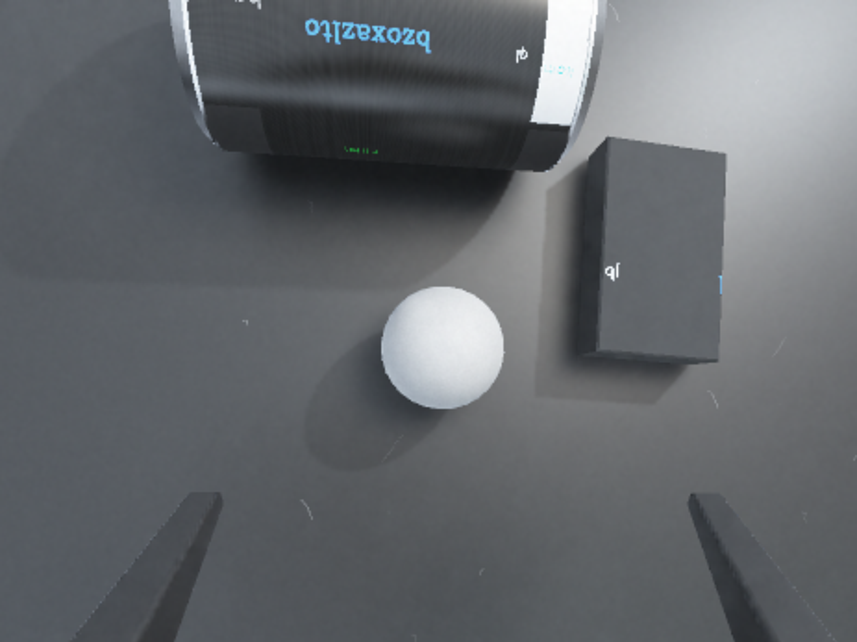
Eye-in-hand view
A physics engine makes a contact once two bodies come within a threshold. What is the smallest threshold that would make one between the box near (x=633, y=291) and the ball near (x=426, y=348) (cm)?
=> about 3 centimetres
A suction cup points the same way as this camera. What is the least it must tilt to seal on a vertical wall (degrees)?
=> about 81°
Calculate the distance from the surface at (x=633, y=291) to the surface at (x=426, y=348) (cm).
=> about 8 centimetres
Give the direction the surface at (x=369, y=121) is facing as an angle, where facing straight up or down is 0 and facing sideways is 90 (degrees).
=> about 68°
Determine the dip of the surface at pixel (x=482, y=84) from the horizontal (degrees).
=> about 46°
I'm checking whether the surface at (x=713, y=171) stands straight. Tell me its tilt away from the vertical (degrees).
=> about 90°
